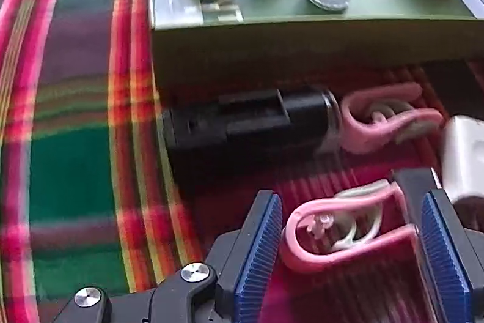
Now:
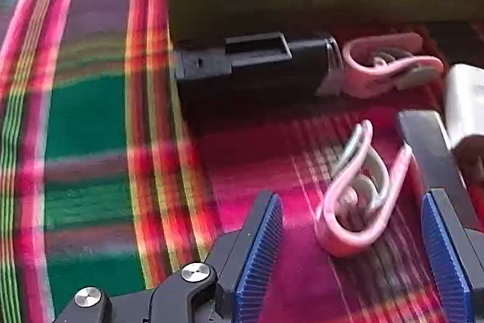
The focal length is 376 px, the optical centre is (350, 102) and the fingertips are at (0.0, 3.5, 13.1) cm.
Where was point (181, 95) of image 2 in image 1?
[170, 155]
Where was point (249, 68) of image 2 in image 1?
[245, 134]
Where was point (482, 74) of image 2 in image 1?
[481, 127]
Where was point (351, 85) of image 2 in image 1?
[349, 141]
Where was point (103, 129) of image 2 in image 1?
[90, 190]
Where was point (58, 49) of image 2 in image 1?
[36, 93]
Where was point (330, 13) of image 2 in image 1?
[326, 59]
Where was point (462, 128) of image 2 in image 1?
[459, 187]
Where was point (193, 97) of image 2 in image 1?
[185, 161]
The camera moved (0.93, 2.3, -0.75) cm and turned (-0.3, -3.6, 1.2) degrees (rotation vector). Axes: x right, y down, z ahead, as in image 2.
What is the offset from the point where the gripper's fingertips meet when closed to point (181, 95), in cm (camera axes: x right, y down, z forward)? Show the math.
Same point in image 1: (170, 155)
Lens distortion: too large to triangulate
Estimated depth ≈ 12.6 cm
Right of the camera ≈ -6.1 cm
Down from the camera ≈ -0.2 cm
Offset = (right, down, depth) − fingertips = (-6.1, -0.2, 12.6) − (0.0, 3.5, 13.1) = (-6.1, -3.7, -0.5) cm
Would the fingertips close on that exact spot? no
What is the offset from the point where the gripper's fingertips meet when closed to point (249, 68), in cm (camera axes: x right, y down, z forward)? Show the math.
Same point in image 1: (245, 134)
Lens distortion: small
Corrected for the turn = (245, 134) rotated by (0.3, 3.6, -1.2) degrees = (271, 133)
Shift in y = 133 − 68 = 65 px
Pixels from centre = 133 − 102 = 31 px
Depth = (focal length × move down − pixels from centre × move ahead) ÷ shift = (376 × 2.3 − 31 × (-0.75)) ÷ 65 = (864.8 − (-23.25)) ÷ 65 = 888.05 ÷ 65 = 13.7 cm
Right of the camera = (x − centre x) × depth ÷ focal length = (249 − 350) × 13.7 ÷ 376 = -3.7 cm
Down from the camera = (y − centre y) × depth ÷ focal length = (68 − 102) × 13.7 ÷ 376 = -1.2 cm
Offset = (right, down, depth) − fingertips = (-3.7, -1.2, 13.7) − (0.0, 3.5, 13.1) = (-3.7, -4.7, 0.6) cm
Would the fingertips close on that exact spot? no
